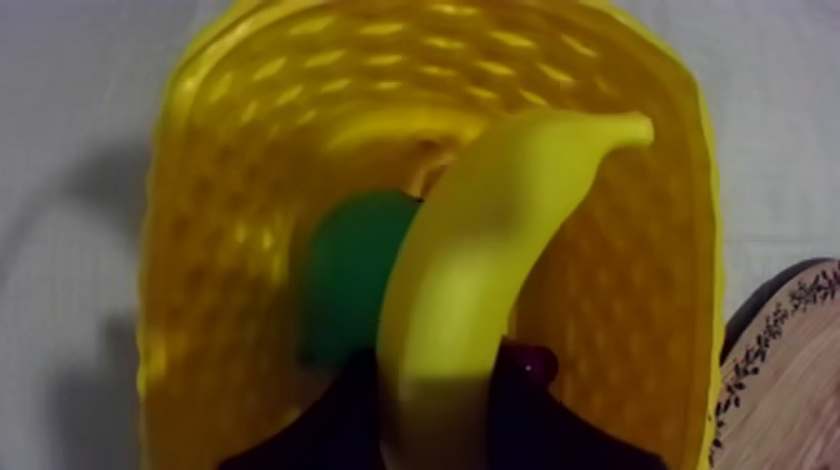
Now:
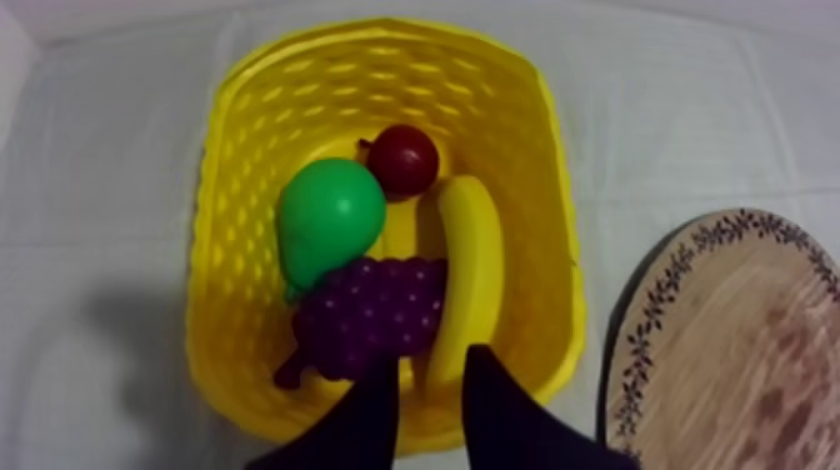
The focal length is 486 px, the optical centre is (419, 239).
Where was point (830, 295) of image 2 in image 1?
out of view
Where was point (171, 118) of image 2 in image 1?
[137, 68]
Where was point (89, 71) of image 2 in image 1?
[42, 1]
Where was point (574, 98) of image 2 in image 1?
hidden
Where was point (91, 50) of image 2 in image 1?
out of view
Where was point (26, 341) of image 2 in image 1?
out of view
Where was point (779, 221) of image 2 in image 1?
out of view
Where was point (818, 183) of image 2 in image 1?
out of view
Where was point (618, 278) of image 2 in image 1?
hidden
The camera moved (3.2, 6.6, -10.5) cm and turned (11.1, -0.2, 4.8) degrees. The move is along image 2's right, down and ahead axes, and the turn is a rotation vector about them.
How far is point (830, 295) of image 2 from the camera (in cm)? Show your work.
In image 1: out of view, so can't triangulate
Depth ≈ 33.0 cm
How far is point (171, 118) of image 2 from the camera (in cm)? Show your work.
In image 1: (137, 68)
Lens distortion: too large to triangulate
Depth ≈ 38.3 cm
